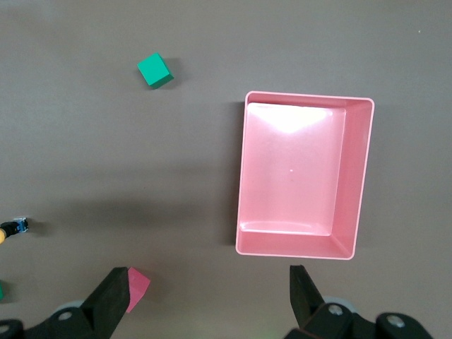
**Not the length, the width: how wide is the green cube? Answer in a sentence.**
In reality, the green cube is 5.4 centimetres wide.

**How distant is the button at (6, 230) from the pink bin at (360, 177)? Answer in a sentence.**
Taking depth into account, the pink bin and the button are 75.3 centimetres apart.

